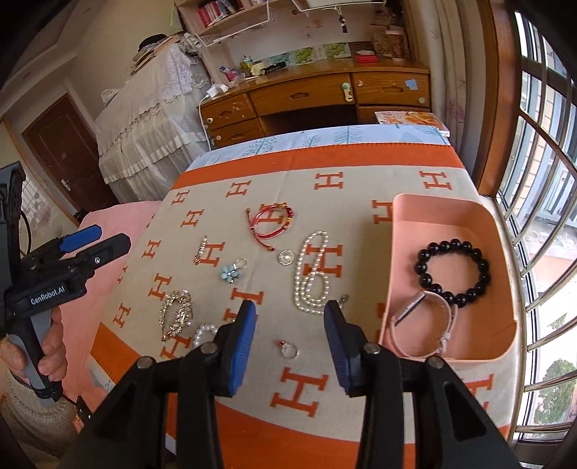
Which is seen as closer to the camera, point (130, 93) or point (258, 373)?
point (258, 373)

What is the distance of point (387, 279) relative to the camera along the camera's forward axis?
0.220 metres

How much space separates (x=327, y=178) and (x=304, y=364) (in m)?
0.278

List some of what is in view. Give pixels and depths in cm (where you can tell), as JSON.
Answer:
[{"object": "lace dust cover", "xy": [151, 108]}, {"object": "pink tray", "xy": [505, 324]}, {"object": "black bead bracelet", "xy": [452, 271]}, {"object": "barred window", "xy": [541, 144]}, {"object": "brown door", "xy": [65, 152]}, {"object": "blanket", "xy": [360, 180], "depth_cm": 32.1}]

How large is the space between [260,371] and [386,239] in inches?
8.12

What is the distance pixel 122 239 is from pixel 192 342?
0.159 meters

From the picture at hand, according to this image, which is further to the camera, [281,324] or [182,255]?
[182,255]

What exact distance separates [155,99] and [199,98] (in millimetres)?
303

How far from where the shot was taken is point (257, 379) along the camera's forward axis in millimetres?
197

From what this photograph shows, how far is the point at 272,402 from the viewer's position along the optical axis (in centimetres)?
17.9

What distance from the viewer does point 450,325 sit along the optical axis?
0.497 feet

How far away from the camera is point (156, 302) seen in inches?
11.87

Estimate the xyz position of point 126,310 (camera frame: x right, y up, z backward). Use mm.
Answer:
(-301, -114, -313)

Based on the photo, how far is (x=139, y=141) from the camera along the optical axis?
1.166m

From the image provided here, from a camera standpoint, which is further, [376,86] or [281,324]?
[376,86]

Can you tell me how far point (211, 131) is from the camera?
3.619 ft

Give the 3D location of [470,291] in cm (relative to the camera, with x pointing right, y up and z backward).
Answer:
(18.2, -4.3, -16.4)

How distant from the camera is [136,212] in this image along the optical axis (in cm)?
82.3
